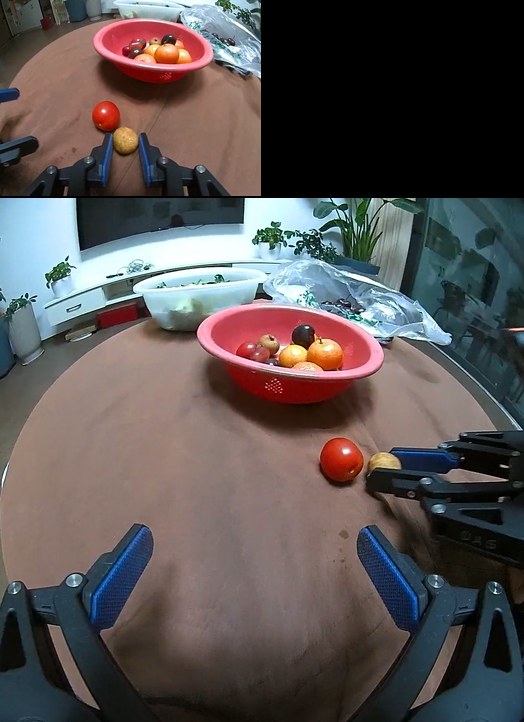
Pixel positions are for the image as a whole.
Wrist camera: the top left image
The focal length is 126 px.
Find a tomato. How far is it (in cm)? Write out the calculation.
Position in the image: (106, 115)
Endpoints: (92, 116), (120, 116)
Size in pixels = 120 - 92 = 28 px
Real size ≈ 3.1 cm
Distance from the camera = focal length · real size / size in pixels = 126 · 3.1 / 28 = 14.0 cm
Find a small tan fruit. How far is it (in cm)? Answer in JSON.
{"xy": [125, 140], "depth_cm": 11.5}
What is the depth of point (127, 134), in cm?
11.8
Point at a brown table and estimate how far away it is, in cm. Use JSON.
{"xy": [216, 126], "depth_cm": 13.3}
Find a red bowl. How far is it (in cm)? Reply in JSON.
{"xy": [108, 45], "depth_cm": 19.7}
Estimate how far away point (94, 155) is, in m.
0.079
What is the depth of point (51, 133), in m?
0.145
